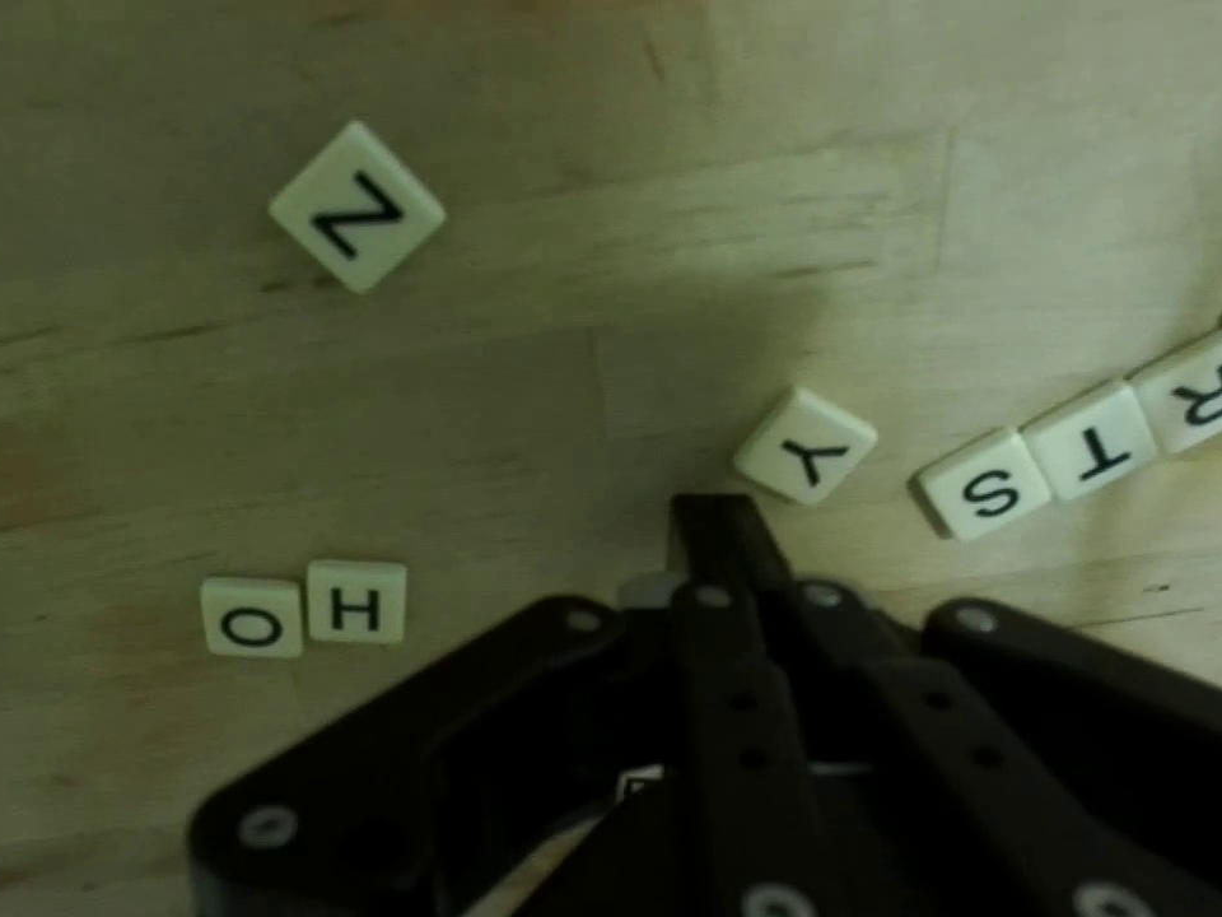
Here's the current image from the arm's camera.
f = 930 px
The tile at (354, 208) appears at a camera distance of 5.3 in.
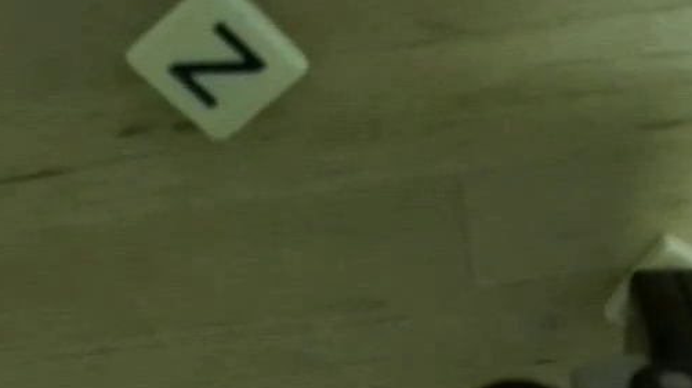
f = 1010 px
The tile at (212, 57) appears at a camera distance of 5.6 in.
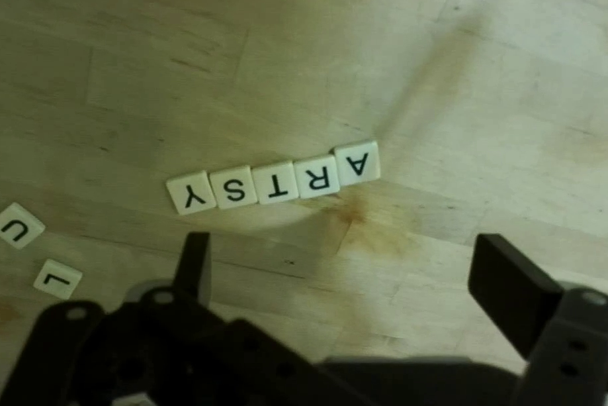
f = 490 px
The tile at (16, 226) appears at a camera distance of 8.9 in.
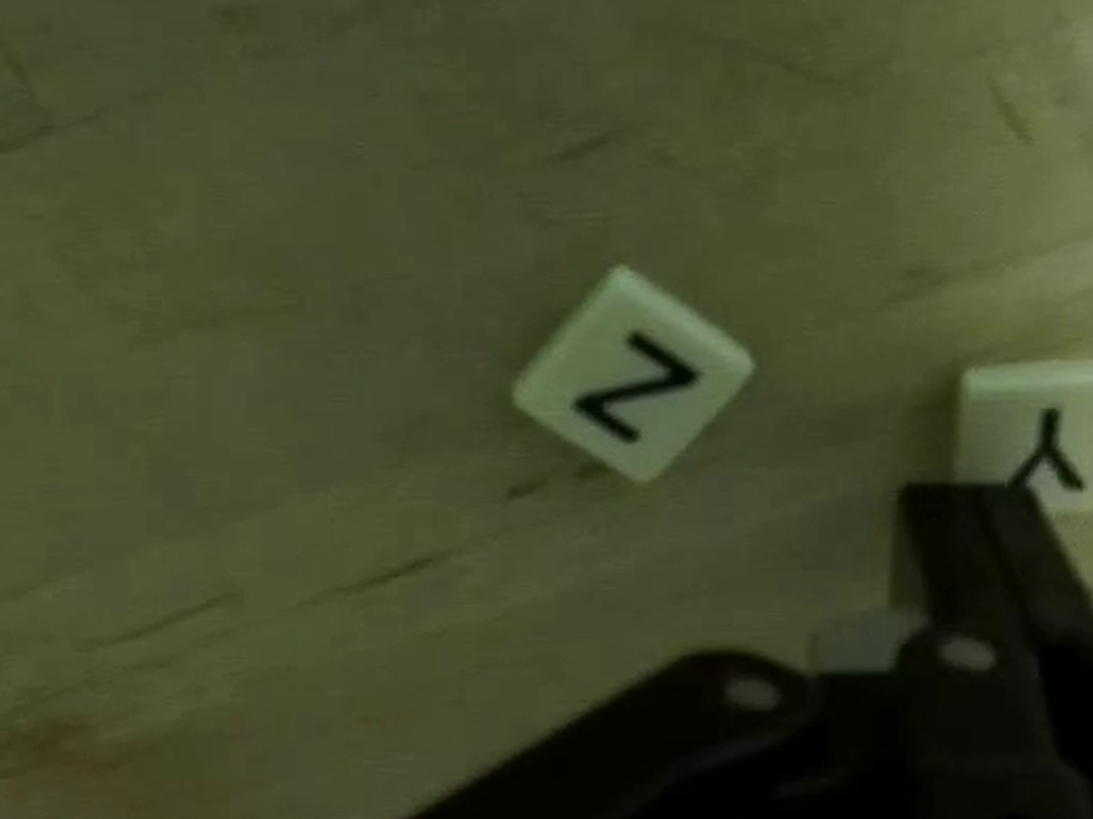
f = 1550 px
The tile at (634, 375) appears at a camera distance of 6.3 in.
